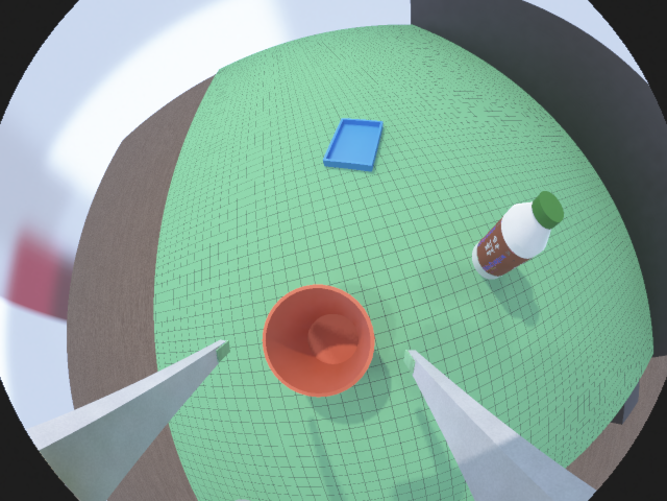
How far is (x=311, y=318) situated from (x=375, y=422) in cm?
14.2

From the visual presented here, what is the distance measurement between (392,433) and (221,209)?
1.330 feet

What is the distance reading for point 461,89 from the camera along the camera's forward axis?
37.5 cm

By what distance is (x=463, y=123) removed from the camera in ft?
1.074

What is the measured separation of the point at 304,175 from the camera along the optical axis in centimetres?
33.0

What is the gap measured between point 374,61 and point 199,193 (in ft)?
1.935

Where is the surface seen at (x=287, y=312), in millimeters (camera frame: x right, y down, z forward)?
(-42, 56, 191)

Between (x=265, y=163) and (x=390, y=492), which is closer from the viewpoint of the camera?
(x=390, y=492)

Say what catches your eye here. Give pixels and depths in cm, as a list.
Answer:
- cup (318, 340): 23.5 cm
- bottle (517, 236): 14.8 cm
- tray (354, 144): 33.5 cm

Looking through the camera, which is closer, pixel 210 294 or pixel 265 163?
pixel 210 294

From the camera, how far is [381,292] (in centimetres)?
24.7

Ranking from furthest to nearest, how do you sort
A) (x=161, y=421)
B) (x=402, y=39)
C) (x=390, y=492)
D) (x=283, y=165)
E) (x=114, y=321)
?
1. (x=114, y=321)
2. (x=402, y=39)
3. (x=283, y=165)
4. (x=390, y=492)
5. (x=161, y=421)

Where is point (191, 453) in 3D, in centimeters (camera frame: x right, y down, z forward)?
(-22.4, 31.9, 19.0)

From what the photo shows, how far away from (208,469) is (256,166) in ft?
1.697

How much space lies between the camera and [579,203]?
0.227 m

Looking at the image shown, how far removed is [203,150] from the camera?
0.424 metres

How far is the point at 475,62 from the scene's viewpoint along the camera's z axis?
1.441ft

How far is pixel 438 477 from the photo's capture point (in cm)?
14.4
